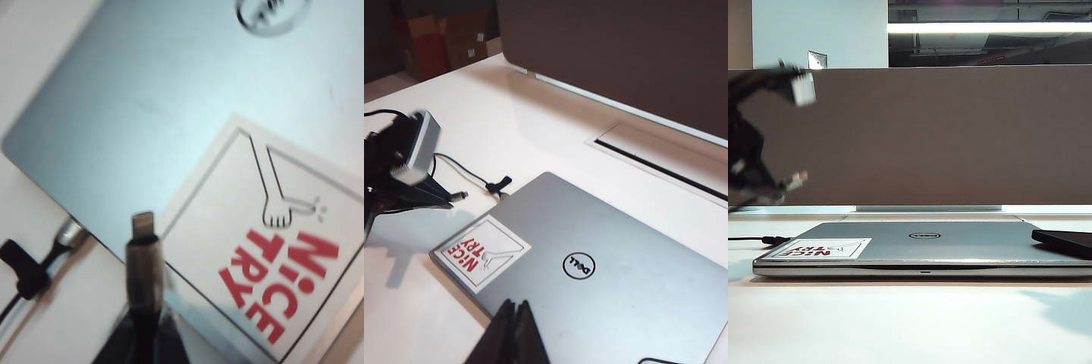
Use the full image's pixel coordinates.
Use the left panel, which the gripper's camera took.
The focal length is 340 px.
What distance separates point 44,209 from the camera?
0.233 meters

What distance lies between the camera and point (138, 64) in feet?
0.701

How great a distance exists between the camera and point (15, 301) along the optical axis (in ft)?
0.696

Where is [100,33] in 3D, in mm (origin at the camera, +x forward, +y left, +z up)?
(231, 54, 99)

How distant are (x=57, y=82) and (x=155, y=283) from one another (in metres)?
0.184

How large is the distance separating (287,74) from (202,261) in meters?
0.105

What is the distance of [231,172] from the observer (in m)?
0.174

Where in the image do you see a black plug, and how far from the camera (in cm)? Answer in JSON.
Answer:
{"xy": [24, 266], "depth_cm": 21.8}

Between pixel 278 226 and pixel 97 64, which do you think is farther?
pixel 97 64

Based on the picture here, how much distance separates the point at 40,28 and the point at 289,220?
0.843ft

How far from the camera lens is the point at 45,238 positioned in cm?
22.5

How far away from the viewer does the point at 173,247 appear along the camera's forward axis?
0.173 metres

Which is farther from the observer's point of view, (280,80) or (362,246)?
(280,80)

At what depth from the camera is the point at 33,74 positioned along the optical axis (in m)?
0.275

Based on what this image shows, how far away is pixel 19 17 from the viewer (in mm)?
302

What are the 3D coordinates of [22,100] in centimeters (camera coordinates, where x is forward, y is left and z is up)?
(27.1, 12.5, 6.3)

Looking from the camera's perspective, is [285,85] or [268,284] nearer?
[268,284]

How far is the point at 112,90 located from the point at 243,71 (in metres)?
0.081
